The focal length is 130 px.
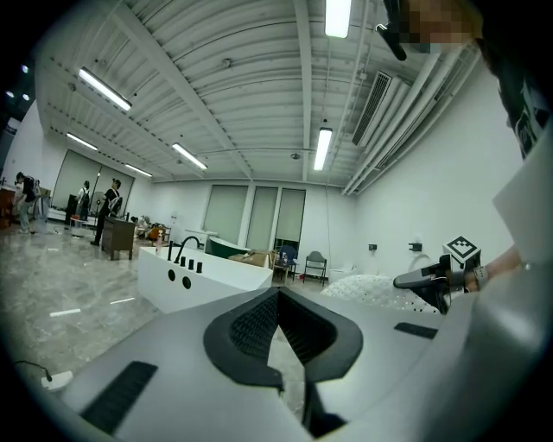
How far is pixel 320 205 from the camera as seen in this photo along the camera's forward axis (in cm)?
388.3

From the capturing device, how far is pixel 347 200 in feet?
12.321

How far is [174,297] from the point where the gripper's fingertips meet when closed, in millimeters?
1418

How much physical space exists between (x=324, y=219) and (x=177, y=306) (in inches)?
150.79

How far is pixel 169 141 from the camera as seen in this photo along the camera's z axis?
252.2 cm

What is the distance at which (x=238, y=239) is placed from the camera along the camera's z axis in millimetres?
4215

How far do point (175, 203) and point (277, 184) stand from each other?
4.425 m

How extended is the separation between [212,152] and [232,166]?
1075 millimetres

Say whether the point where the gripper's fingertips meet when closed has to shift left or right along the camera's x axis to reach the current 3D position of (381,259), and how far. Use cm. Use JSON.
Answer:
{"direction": "right", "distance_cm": 203.1}

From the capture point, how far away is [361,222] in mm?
3248

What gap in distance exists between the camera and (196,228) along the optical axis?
437.7 cm

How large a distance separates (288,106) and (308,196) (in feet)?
8.753

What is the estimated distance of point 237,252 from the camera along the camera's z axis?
3346 mm

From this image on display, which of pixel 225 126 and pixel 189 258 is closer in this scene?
pixel 189 258

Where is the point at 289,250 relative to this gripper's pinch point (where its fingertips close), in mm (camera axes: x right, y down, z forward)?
(329, 730, 3422)

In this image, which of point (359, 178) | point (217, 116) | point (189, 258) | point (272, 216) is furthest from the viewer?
point (272, 216)

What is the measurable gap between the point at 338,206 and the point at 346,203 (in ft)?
0.932

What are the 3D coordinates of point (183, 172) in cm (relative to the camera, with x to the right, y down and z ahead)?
(-372.4, -201.5, 439.6)

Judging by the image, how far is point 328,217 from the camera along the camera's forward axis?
12.426ft

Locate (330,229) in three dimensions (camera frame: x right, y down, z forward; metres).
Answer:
(1.602, 0.204, 3.731)

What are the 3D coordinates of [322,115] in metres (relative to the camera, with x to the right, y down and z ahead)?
(0.732, -1.715, 1.676)

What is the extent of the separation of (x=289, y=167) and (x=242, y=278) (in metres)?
3.280

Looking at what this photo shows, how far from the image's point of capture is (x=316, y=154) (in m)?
2.299

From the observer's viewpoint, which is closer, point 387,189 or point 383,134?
point 383,134

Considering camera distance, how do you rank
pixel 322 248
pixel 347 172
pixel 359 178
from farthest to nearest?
pixel 322 248, pixel 347 172, pixel 359 178

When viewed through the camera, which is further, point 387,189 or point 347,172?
point 347,172

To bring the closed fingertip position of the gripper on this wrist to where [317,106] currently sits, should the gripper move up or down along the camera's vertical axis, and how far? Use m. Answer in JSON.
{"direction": "up", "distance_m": 1.827}
